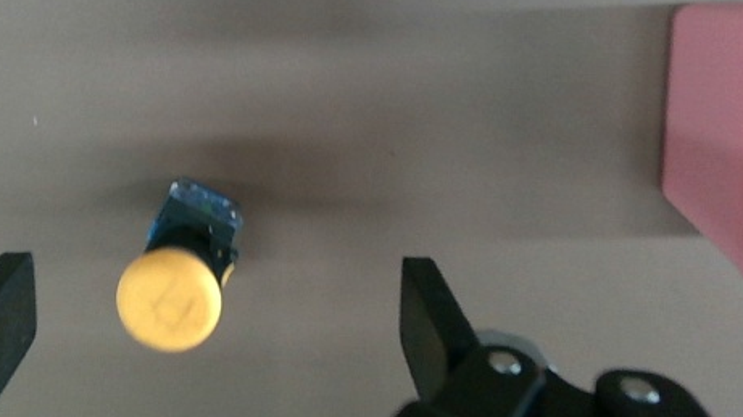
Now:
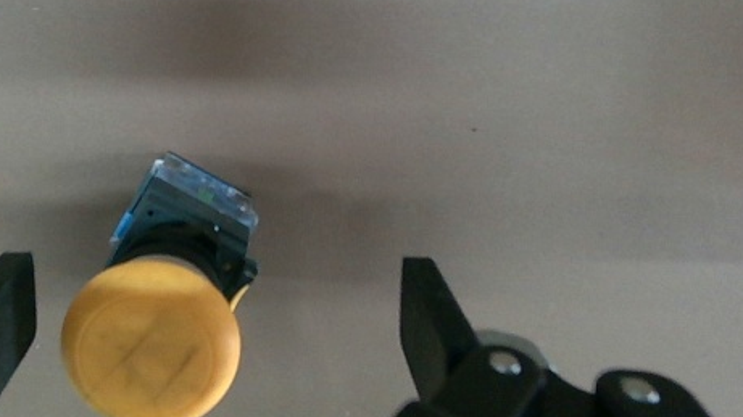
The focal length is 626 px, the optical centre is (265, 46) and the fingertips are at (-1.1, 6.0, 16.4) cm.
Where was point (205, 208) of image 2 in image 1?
[205, 216]
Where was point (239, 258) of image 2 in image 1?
[226, 247]
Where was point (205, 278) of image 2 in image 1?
[201, 261]
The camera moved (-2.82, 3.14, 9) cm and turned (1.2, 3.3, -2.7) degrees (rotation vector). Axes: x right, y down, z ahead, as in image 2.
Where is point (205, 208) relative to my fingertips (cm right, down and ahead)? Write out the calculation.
Same point in image 1: (205, 216)
Lens distortion: small
With the camera's turn undone = (205, 216) rotated by (-1.2, -3.3, 2.7) degrees = (160, 228)
Disparity in x = 160 − 205 = -45 px
Pixels from centre = 160 − 265 = -105 px
Depth = (focal length × move right − pixels from centre × move ahead) ÷ disparity = (626 × (-2.82) − (-105) × 9) ÷ (-45) = (-1765.32 − (-945)) ÷ (-45) = -820.32 ÷ (-45) = 18.2 cm
Right of the camera = (x − centre x) × depth ÷ focal length = (205 − 265) × 18.2 ÷ 626 = -1.7 cm
Down from the camera = (y − centre y) × depth ÷ focal length = (208 − 46) × 18.2 ÷ 626 = 4.7 cm
Offset = (right, down, depth) − fingertips = (-1.7, 4.7, 18.2) − (-1.1, 6.0, 16.4) = (-0.6, -1.3, 1.8) cm
Would the fingertips close on that exact spot? no
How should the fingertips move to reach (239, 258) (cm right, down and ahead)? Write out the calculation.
Same point in image 1: (226, 247)
Lens distortion: small
With the camera's turn undone = (226, 247) rotated by (-1.2, -3.3, 2.7) degrees = (179, 260)
Disparity in x = 179 − 239 = -60 px
Pixels from centre = 179 − 265 = -86 px
Depth = (focal length × move right − pixels from centre × move ahead) ÷ disparity = (626 × (-2.82) − (-86) × 9) ÷ (-60) = (-1765.32 − (-774)) ÷ (-60) = -991.32 ÷ (-60) = 16.5 cm
Right of the camera = (x − centre x) × depth ÷ focal length = (239 − 265) × 16.5 ÷ 626 = -0.7 cm
Down from the camera = (y − centre y) × depth ÷ focal length = (258 − 46) × 16.5 ÷ 626 = 5.6 cm
Offset = (right, down, depth) − fingertips = (-0.7, 5.6, 16.5) − (-1.1, 6.0, 16.4) = (0.4, -0.4, 0.1) cm
Would the fingertips close on that exact spot? yes
